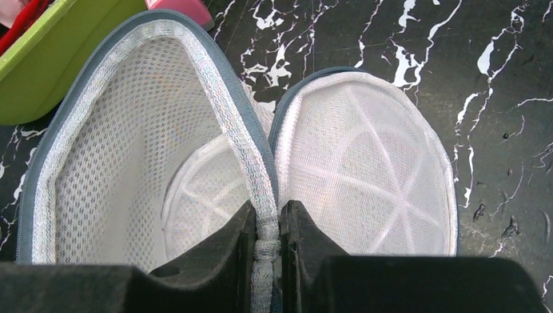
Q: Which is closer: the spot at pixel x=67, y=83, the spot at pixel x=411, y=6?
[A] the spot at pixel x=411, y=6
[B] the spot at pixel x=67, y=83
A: [A] the spot at pixel x=411, y=6
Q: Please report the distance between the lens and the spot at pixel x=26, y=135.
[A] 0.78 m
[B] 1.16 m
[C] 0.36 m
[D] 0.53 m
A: [C] 0.36 m
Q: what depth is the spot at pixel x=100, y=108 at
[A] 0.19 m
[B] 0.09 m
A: [A] 0.19 m
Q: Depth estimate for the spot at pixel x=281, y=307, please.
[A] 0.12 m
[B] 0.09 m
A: [A] 0.12 m
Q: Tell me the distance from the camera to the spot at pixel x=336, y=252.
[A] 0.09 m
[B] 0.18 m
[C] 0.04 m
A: [A] 0.09 m
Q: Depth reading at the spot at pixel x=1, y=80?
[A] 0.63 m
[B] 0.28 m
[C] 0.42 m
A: [B] 0.28 m
